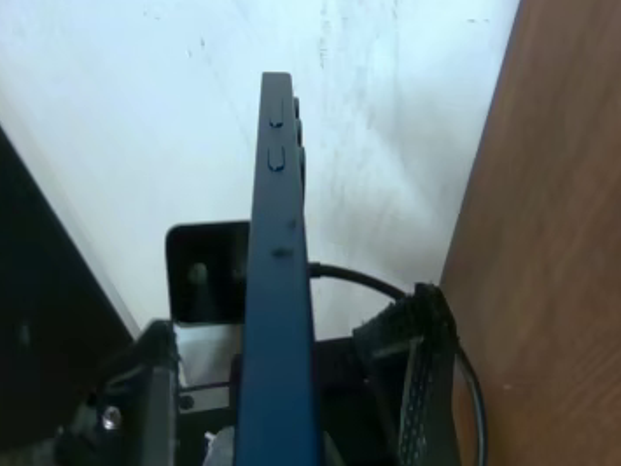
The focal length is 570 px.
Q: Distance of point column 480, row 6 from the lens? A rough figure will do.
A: 416 mm
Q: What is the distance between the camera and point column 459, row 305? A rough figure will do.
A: 674 mm
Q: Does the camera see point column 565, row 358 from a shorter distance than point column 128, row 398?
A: no
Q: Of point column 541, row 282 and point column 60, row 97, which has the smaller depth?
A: point column 60, row 97
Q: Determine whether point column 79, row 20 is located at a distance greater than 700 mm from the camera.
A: no
